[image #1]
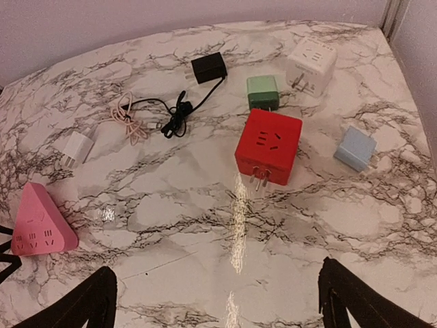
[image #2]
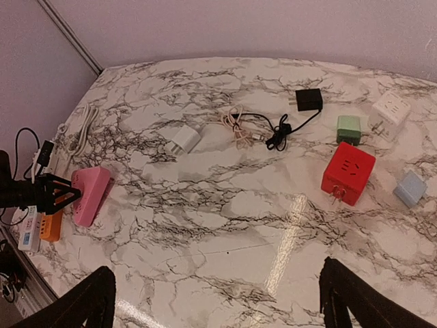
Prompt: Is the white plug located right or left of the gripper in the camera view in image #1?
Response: Right.

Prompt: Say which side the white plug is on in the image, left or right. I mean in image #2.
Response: Right.

